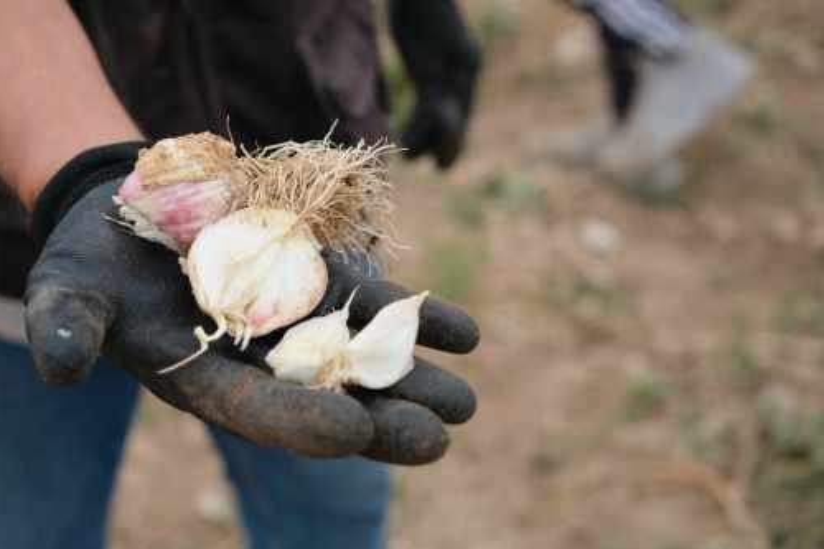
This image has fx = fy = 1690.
### Any idea how wide the garlic bulb located at (254, 274) is? [centimeters] Round it. Don't use digits.
five centimetres

### How long would a straight line from the black work glove located at (221, 380) to the garlic bulb located at (254, 274) be? [centimeters] Round it. Don't use digits.
seven centimetres

### How long is the garlic bulb located at (254, 274) at its longest point? [centimeters] Round it. Don't use digits.
eight centimetres

### Compute the depth of the garlic bulb located at (254, 274) in camera coordinates. [centimeters] Round it. Don't use digits.
sixty-five centimetres

